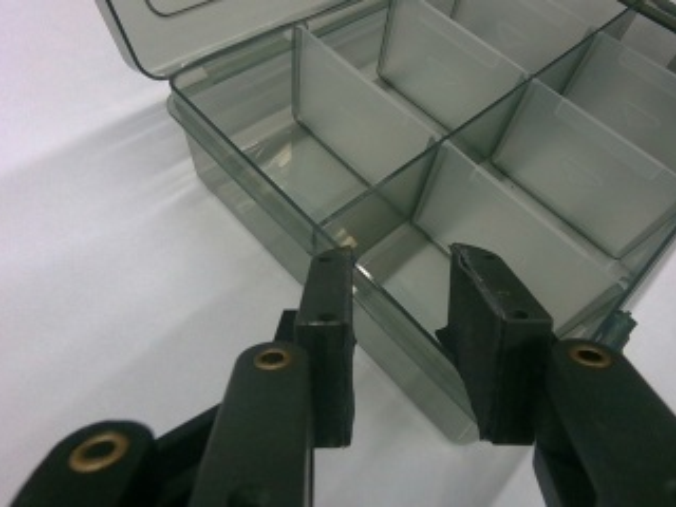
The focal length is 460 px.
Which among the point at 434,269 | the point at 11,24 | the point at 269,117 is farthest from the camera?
the point at 11,24

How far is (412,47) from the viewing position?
182 millimetres

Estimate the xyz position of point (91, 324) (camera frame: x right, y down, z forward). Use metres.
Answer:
(-0.078, 0.023, 0.150)

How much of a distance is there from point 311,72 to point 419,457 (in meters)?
0.135

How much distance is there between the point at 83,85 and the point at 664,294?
0.252 meters

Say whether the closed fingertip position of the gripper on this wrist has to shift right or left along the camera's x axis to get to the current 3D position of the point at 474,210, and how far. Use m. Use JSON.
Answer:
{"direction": "right", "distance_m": 0.025}

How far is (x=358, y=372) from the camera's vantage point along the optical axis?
5.53 inches

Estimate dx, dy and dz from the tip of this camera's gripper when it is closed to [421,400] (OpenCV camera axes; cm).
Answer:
(0.8, 3.6, 2.1)

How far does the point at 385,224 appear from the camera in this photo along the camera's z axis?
157mm

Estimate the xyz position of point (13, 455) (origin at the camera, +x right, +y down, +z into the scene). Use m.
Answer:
(-0.089, 0.055, 0.129)

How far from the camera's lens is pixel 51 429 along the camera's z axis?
0.133 meters

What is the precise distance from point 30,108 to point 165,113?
5.7 centimetres

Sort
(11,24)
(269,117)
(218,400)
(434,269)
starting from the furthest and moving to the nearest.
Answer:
1. (11,24)
2. (269,117)
3. (434,269)
4. (218,400)

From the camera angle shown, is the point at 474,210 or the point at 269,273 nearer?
the point at 474,210

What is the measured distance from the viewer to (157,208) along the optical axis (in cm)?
17.4

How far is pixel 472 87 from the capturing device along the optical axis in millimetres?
172

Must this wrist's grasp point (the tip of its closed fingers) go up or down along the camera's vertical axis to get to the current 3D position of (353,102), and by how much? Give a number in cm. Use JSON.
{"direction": "up", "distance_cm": 6.0}

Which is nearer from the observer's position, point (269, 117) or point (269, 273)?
point (269, 273)

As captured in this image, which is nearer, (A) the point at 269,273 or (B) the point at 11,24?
(A) the point at 269,273

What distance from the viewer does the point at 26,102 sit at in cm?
20.3

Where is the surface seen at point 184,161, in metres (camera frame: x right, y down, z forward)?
(-0.061, -0.037, 0.187)

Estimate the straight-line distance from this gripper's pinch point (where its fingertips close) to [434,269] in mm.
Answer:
50

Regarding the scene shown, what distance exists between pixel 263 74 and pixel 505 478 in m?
0.155

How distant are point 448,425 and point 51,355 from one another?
4.79 inches

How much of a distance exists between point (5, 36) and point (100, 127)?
8.4 centimetres

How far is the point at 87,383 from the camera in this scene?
14.0 cm

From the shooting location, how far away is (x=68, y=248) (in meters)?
0.165
